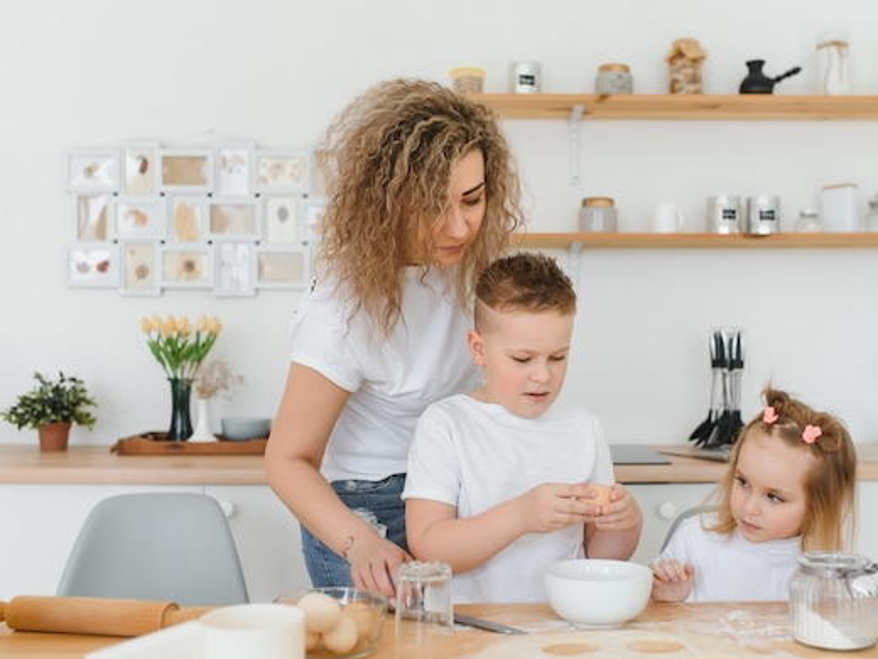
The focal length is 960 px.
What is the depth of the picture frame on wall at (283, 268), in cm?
296.5
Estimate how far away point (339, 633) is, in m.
1.018
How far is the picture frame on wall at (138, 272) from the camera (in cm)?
293.9
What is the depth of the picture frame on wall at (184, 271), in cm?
294.7
